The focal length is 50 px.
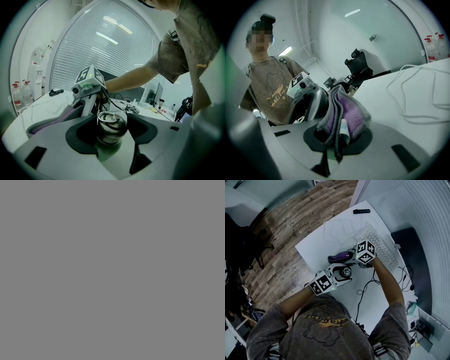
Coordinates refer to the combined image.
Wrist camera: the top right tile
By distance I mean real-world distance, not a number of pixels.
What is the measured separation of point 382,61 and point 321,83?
10.521ft

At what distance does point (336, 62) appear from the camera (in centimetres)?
226.4

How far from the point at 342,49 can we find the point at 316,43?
1.61m

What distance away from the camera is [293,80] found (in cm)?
15.4

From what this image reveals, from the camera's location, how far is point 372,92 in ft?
0.65

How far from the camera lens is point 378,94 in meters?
0.17

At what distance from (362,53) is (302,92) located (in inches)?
60.69

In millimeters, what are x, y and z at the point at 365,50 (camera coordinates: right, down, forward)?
(731, -1025, 1154)

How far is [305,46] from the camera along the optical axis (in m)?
2.29

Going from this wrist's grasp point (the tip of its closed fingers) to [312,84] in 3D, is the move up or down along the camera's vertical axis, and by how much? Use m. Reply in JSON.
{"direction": "up", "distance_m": 0.066}

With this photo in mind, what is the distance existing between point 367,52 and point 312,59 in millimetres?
3407

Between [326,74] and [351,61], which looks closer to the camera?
[351,61]

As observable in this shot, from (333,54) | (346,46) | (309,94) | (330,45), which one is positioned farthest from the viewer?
(333,54)

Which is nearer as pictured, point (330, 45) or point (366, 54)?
point (366, 54)

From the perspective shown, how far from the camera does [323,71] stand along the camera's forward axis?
132.39 inches

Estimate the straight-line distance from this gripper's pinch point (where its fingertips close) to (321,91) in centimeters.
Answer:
5.6

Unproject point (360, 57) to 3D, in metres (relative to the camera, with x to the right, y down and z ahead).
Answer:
(0.596, -0.832, 1.241)

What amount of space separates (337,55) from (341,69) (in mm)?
627

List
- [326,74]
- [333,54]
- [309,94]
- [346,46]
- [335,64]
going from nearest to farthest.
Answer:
[309,94], [346,46], [333,54], [335,64], [326,74]

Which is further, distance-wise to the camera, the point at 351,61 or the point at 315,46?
the point at 315,46

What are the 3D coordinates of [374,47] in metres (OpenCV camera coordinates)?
(0.869, -0.998, 0.926)

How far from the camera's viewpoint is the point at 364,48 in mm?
1115

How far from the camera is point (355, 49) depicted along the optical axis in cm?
130.8

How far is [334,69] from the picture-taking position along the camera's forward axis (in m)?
2.71

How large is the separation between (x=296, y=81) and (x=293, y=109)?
0.287ft

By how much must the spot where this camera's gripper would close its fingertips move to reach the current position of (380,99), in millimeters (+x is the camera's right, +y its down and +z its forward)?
(143, -19, 36)

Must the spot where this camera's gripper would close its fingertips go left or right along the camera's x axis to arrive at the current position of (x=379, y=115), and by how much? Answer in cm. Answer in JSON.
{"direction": "right", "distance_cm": 11.5}
